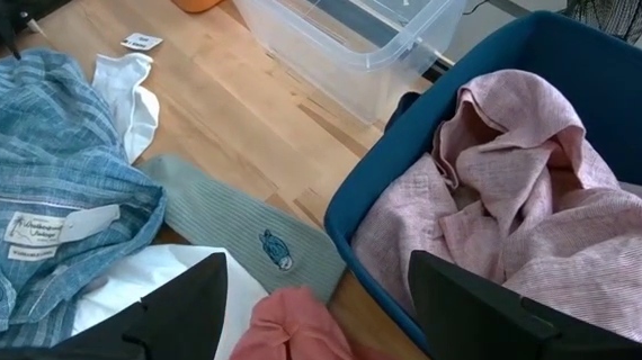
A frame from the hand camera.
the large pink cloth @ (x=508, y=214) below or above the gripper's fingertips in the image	above
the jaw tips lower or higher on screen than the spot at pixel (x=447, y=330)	higher
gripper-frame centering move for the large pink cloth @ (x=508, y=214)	0.142 m right; 0.042 m down
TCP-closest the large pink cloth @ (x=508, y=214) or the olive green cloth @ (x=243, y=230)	the large pink cloth
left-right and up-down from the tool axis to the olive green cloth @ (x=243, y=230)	0.060 m left; 0.107 m down
